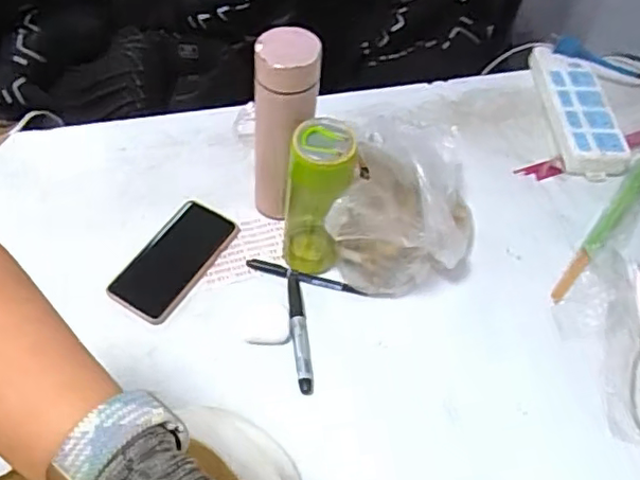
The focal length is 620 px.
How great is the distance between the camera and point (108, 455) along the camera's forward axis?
25.0cm

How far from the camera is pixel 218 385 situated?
2.118 feet

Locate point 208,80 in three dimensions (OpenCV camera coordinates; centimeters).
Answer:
(-26.1, -36.9, 143.5)

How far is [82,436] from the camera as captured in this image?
0.828 feet

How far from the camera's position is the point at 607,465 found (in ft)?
2.074

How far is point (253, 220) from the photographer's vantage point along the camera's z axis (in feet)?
2.579

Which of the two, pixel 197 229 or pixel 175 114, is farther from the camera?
pixel 175 114

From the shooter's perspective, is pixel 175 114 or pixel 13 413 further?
pixel 175 114

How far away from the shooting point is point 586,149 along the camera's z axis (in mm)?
885

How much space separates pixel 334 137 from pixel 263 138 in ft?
0.356

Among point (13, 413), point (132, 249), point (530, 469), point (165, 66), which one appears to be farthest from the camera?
point (165, 66)

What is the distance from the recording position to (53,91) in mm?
1523

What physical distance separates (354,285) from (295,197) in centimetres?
12.8

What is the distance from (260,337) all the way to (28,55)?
47.85 inches

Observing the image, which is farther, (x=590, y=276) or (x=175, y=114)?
(x=175, y=114)

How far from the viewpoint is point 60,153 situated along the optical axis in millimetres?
835

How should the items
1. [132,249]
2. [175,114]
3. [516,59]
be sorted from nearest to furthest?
[132,249] → [175,114] → [516,59]

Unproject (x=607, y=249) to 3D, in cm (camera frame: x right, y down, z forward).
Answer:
(33.9, 1.3, 78.8)

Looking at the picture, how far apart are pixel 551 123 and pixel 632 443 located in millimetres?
457

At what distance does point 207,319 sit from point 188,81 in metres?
0.898

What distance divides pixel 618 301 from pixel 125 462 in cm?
64.7

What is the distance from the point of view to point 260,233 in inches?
30.45

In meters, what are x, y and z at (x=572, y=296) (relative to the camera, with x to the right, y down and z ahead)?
(0.288, 0.066, 0.753)
